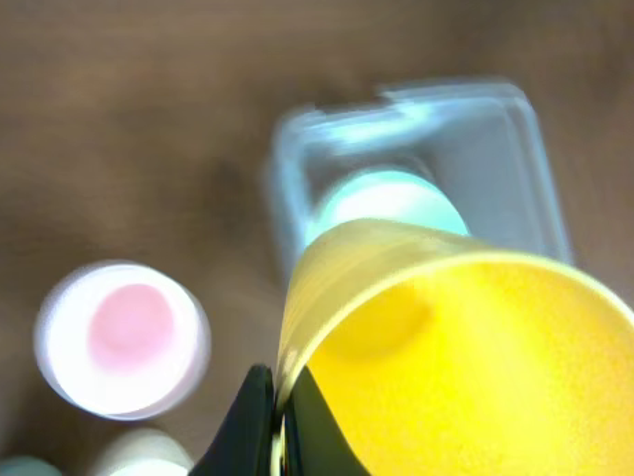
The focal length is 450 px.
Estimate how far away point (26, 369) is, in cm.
29.4
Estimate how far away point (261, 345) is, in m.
0.34
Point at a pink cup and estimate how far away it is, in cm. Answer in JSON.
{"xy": [121, 330], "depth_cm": 30.9}
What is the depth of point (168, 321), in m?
0.32
